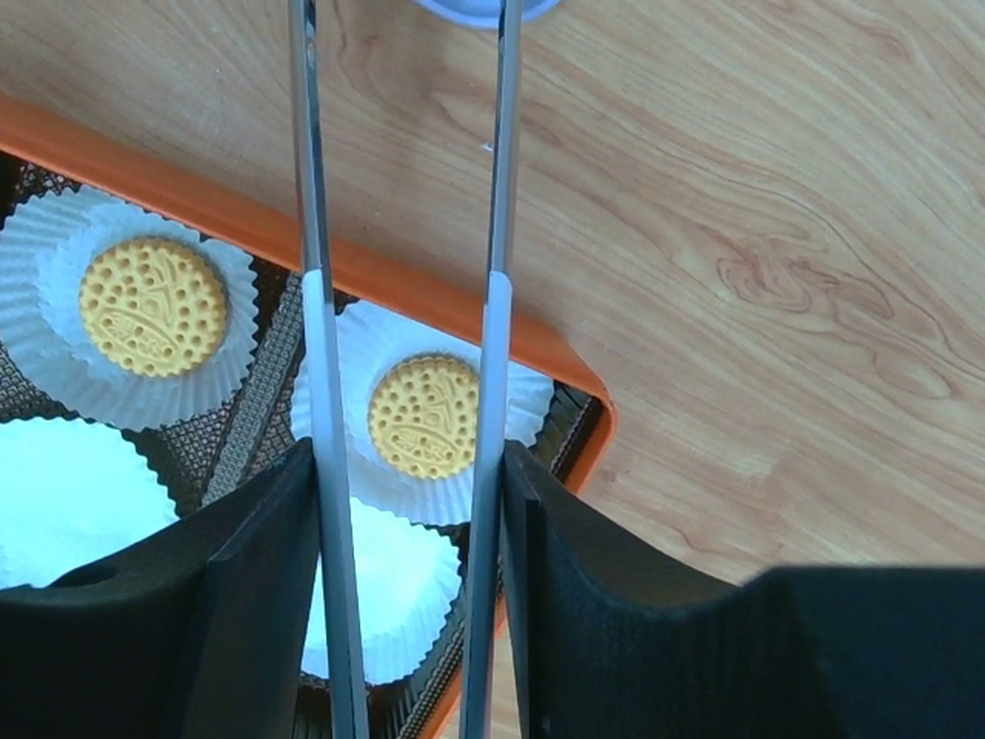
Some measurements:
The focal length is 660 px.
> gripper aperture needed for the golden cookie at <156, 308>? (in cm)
A gripper closing on the golden cookie at <156, 308> needs an opening of about 5 cm.
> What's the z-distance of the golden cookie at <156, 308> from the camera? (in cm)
The z-distance from the camera to the golden cookie at <156, 308> is 22 cm.
